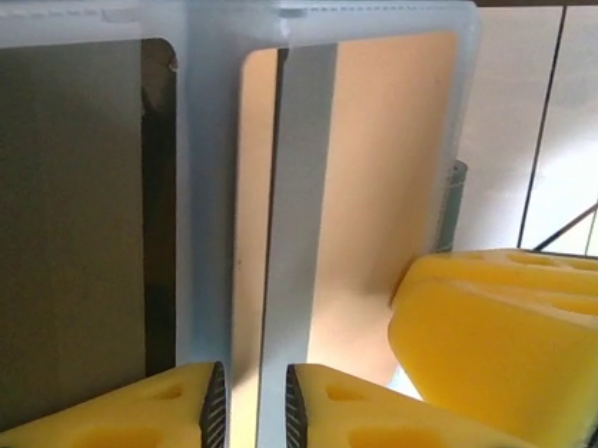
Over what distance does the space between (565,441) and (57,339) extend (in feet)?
0.236

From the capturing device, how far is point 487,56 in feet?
0.524

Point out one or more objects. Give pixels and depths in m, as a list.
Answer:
- brownish-gold card [378, 192]: 0.110 m

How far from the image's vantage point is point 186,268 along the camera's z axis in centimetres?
8.2

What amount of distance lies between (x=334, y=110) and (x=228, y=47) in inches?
0.94

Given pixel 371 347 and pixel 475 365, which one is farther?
pixel 371 347

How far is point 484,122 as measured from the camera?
172 mm

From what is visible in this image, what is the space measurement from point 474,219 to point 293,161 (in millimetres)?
115

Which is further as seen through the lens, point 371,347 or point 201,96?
point 371,347

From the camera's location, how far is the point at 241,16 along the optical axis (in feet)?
0.237

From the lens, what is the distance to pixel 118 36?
6.2 cm

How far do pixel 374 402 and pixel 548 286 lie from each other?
0.061m

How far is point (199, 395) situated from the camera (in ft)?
0.256

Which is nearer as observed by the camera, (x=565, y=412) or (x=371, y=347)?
(x=565, y=412)

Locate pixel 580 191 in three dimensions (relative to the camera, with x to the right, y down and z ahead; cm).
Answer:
(12.7, -1.5, 26.8)

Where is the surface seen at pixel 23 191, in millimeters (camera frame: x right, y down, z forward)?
(-30, -4, 59)

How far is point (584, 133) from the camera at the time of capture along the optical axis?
0.814 ft

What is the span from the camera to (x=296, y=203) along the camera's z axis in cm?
9.2
